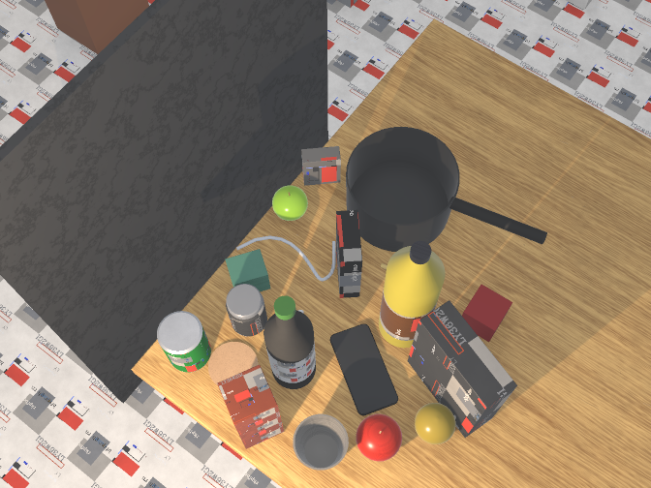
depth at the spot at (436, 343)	1.20 m.
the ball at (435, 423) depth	1.29 m.
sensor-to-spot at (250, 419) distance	1.19 m.
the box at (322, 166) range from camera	1.49 m.
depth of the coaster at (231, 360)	1.40 m.
